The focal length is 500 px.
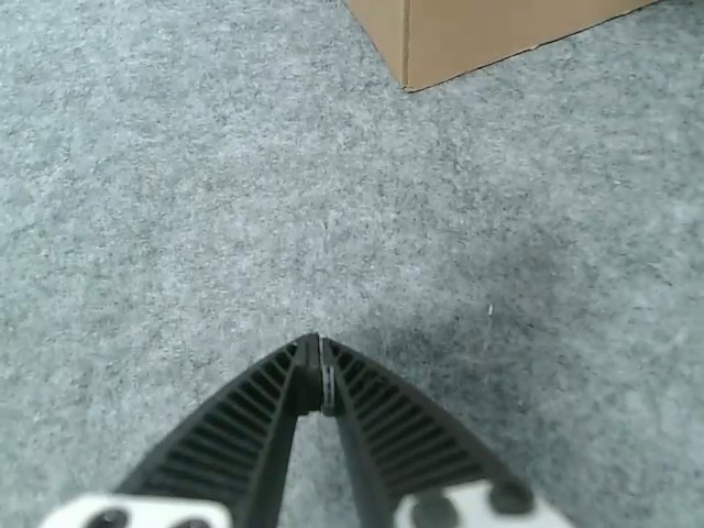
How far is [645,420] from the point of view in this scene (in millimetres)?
162

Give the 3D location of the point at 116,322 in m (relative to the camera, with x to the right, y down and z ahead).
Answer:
(-0.090, 0.022, 0.191)

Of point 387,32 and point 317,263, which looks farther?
point 387,32

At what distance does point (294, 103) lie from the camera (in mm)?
235

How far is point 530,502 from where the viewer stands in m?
0.072

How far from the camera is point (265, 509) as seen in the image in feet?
0.266

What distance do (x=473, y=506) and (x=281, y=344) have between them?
0.393ft

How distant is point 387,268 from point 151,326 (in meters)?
0.093

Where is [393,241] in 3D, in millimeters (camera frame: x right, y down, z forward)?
(17, -9, 198)

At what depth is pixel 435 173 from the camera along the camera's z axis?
212 mm

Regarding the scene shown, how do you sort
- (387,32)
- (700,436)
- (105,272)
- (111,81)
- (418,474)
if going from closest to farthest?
(418,474) < (700,436) < (105,272) < (387,32) < (111,81)

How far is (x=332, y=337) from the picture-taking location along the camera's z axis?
0.182 m

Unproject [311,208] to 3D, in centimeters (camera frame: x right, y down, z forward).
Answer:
(-1.6, -2.3, 20.8)

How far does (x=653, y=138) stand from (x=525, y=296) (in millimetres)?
96

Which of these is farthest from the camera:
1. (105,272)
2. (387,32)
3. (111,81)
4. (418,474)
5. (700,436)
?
(111,81)

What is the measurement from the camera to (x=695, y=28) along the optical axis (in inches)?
9.41

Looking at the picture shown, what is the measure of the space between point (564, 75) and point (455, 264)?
112 mm

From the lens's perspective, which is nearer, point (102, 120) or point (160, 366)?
point (160, 366)

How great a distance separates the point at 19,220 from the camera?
0.708ft

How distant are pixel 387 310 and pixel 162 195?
111mm

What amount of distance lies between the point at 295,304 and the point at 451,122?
10.9 cm

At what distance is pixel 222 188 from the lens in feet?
0.708

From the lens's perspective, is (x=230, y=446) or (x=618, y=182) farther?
(x=618, y=182)
